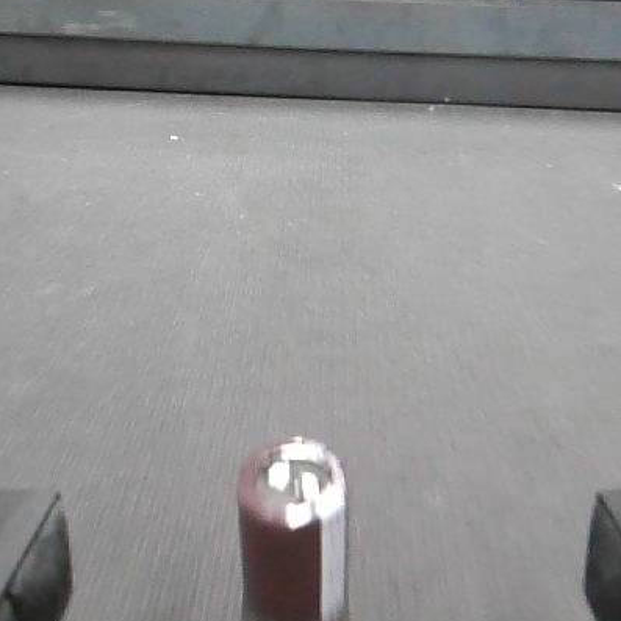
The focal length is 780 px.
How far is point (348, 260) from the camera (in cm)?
42.9
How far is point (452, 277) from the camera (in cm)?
41.6
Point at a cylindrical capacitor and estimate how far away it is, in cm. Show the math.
Pixel: (290, 485)
Opposite edges: (241, 534), (345, 530)
Size in the image = √((345 - 241)² + (534 - 530)²) = 104 px
True size ≈ 2.9 cm
Distance from the camera = focal length · true size / size in the image = 780 · 2.9 / 104 = 21.8 cm
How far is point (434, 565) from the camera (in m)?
0.230
